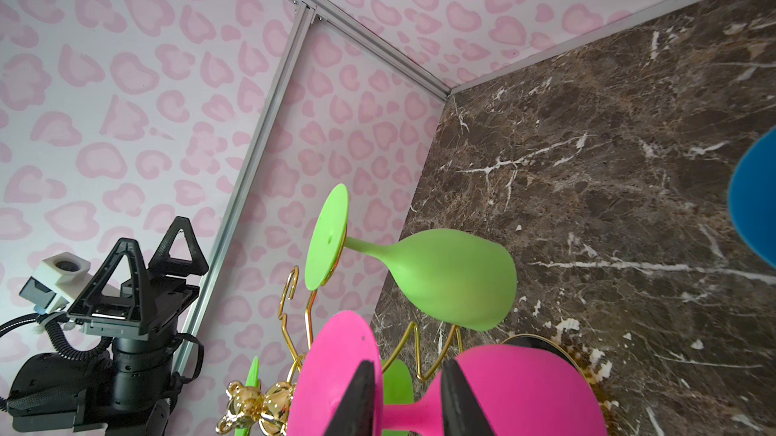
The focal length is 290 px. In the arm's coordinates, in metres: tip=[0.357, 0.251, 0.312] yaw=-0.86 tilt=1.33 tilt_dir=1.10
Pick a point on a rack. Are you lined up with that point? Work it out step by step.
Rack: at (269, 400)
Spot straight below the gripper: (721, 414)
Gap right in the image ≈ -0.152 m
Gap up in the image ≈ 0.007 m
Image right, in the arm's axes = (cos(yaw), sin(yaw)) = (cos(-0.86), sin(-0.86)) = (0.652, -0.758)
Image up, in the arm's axes = (-sin(yaw), cos(yaw)) = (0.758, 0.652)
Move = gap right × image right + gap up × image up = -0.152 × (0.652, -0.758) + 0.007 × (0.758, 0.652) = (-0.094, 0.120) m
New position = tip + move = (0.357, 0.251) + (-0.094, 0.120) = (0.263, 0.371) m
Distance to move = √((-0.094)² + 0.120²) = 0.152 m
Lined up (within 0.02 m)? 0.152 ≥ 0.02, so no
